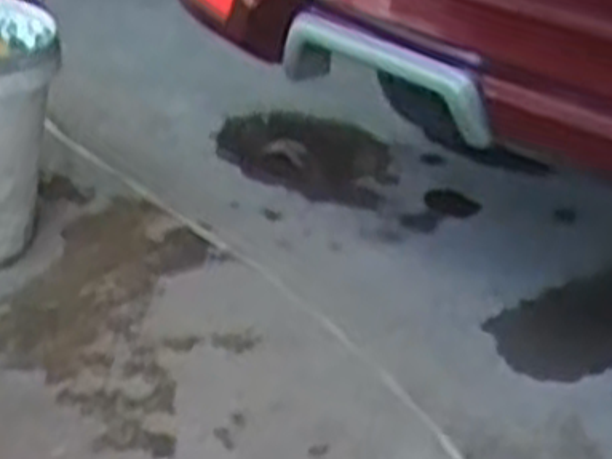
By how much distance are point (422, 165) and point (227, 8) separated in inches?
33.68

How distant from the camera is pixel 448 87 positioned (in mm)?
1260

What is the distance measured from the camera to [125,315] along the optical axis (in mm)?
1569

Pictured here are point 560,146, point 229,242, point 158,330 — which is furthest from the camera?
point 229,242

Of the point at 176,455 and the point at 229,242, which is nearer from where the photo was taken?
the point at 176,455

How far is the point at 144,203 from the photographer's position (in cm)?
187.0

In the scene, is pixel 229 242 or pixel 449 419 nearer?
pixel 449 419

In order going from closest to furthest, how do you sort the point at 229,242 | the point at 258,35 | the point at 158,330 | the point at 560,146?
the point at 560,146, the point at 258,35, the point at 158,330, the point at 229,242

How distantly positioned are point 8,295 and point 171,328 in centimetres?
21.2

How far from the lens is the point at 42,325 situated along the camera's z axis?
1.501 metres

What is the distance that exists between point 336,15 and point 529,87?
9.44 inches

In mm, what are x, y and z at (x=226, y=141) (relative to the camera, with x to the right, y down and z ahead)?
(-134, -148, 2108)

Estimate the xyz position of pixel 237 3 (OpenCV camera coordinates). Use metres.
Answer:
(-0.074, -0.244, 1.359)

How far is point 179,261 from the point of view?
1727 mm

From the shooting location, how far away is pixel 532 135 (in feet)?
3.996

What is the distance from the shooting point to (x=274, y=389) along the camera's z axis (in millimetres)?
1475

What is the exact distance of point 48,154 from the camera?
2026 millimetres

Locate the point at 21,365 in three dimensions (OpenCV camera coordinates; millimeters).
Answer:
(-331, 158, 1441)

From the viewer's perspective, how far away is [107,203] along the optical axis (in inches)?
71.96

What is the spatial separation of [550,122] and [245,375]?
515 mm

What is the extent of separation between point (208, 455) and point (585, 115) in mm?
530

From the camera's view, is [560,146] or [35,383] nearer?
[560,146]

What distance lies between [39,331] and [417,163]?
894 mm
